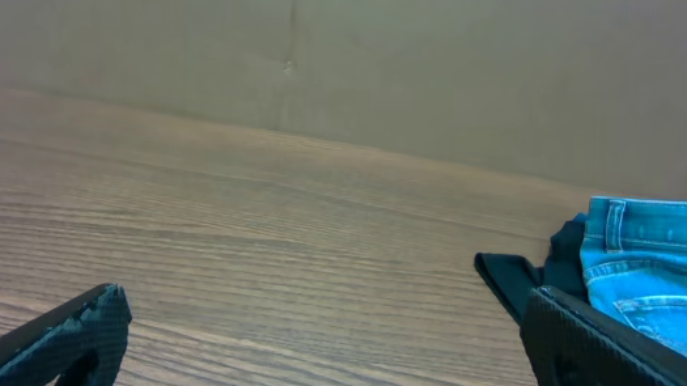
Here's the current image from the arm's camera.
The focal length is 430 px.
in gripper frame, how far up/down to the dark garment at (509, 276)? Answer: It's 19.9 cm down.
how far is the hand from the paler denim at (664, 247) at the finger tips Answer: Looks like 41.3 cm.
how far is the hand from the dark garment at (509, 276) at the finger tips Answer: Looks like 35.6 cm.
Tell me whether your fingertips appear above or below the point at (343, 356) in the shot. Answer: The fingertips appear above the point at (343, 356) in the shot.
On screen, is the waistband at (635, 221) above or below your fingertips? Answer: The waistband at (635, 221) appears above the fingertips in the frame.
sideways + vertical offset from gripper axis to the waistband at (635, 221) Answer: Shift 27.5 cm right and 14.1 cm down.
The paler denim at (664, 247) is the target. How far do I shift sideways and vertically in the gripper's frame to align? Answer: Move 30.0 cm right and 16.1 cm down.
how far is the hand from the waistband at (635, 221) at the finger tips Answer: Looks like 39.5 cm.
